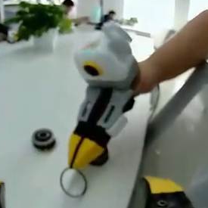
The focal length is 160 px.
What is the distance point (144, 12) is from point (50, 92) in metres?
5.395

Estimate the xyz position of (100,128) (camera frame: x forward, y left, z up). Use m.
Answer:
(0.211, 0.005, -0.032)

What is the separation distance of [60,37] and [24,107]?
110.2 centimetres

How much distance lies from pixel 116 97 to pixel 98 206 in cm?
15.3

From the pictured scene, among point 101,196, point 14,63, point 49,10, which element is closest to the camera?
point 101,196

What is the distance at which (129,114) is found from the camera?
389 mm

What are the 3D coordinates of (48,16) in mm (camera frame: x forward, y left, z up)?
(715, 266, 459)

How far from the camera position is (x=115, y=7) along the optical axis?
477.7 cm

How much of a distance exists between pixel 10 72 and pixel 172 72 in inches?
21.99

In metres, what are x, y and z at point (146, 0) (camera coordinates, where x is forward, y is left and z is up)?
(4.435, -1.586, 3.386)

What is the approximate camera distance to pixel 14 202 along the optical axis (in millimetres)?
166

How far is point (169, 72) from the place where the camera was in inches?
10.79

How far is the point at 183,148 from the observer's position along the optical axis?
27.3 centimetres

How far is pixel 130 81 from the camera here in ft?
0.703

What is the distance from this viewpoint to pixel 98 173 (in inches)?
9.37

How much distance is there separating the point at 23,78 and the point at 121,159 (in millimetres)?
423

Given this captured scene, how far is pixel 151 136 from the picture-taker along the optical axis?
365mm

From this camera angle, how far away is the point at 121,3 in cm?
468.9

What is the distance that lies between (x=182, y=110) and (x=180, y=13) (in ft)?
18.393

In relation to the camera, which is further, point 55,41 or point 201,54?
point 55,41

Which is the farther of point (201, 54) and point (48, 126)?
point (48, 126)

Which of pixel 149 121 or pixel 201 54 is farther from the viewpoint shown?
pixel 149 121

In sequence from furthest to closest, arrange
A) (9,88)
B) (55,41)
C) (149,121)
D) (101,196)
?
(55,41) → (9,88) → (149,121) → (101,196)
